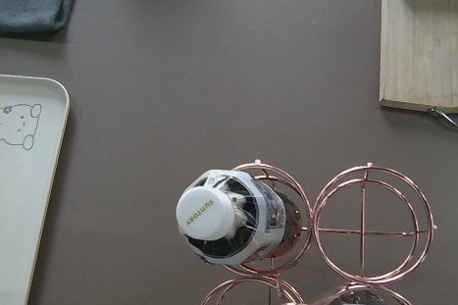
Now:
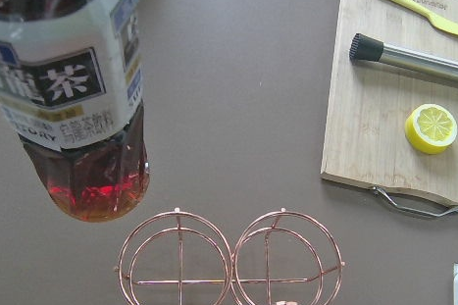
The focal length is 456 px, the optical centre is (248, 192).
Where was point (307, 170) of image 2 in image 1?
[366, 98]
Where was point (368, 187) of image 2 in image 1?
[427, 110]
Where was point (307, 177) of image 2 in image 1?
[367, 105]
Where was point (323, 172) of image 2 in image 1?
[382, 99]
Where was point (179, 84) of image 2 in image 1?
[238, 31]
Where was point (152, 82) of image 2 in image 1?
[213, 33]
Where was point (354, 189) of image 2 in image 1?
[413, 113]
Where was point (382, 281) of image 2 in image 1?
[447, 196]
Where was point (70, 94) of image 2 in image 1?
moved
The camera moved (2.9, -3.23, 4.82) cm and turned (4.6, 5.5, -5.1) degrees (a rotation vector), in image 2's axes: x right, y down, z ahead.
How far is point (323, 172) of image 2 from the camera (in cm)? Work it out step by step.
Match in image 1: (382, 99)
Lens distortion: small
Without the rotation = (382, 99) rotated by (-4.6, -5.5, 5.1) degrees = (340, 148)
Parallax in y = 148 − 172 = -24 px
Pixels from centre = 148 − 192 = -44 px
Depth = (focal length × move down − pixels from centre × move ahead) / parallax = (456 × (-3.23) − (-44) × 4.82) / (-24) = (-1472.88 − (-212.08)) / (-24) = -1260.8 / (-24) = 52.5 cm
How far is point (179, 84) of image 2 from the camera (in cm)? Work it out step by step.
Match in image 1: (238, 31)
Lens distortion: small
Without the rotation = (238, 31) rotated by (-4.6, -5.5, 5.1) degrees = (207, 68)
Parallax in x = 207 − 179 = 28 px
Pixels from centre = 207 − 248 = -41 px
Depth = (focal length × move right − pixels from centre × move ahead) / parallax = (456 × 2.9 − (-41) × 4.82) / 28 = (1322.4 − (-197.62)) / 28 = 1520.02 / 28 = 54.3 cm
